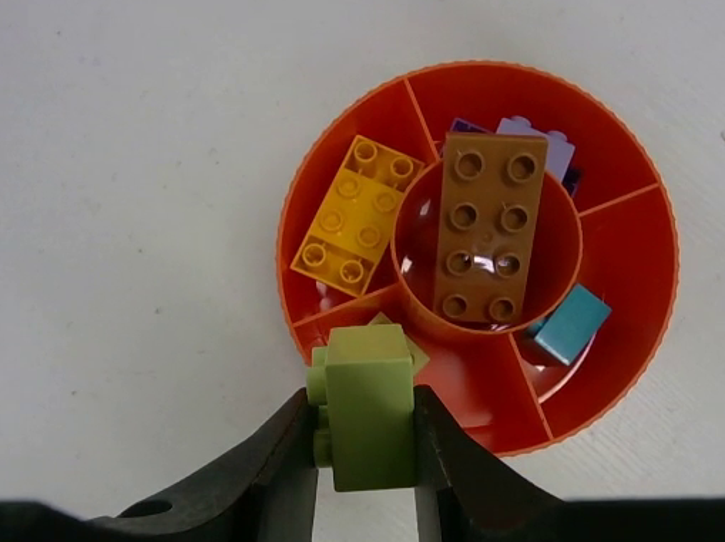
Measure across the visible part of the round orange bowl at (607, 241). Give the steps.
Real span ≈ 14.7 cm
Edge pixels: (305, 158), (663, 331)
Span in pixels = √((663 − 305)² + (331 − 158)²) = 398 px
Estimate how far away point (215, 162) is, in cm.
30.7
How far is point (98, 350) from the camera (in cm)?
30.2
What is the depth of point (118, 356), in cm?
30.2
